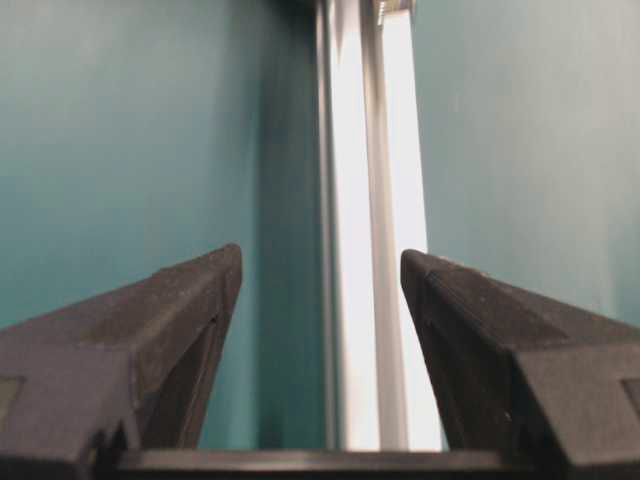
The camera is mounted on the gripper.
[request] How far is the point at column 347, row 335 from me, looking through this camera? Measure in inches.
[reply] 7.8 in.
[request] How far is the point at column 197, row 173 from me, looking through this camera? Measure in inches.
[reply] 8.8 in.
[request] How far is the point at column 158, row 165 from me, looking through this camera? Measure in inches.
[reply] 8.8 in.
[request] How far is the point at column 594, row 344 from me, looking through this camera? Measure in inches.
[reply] 3.7 in.
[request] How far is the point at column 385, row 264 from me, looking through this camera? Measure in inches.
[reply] 8.0 in.
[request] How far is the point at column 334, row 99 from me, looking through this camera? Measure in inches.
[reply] 8.8 in.
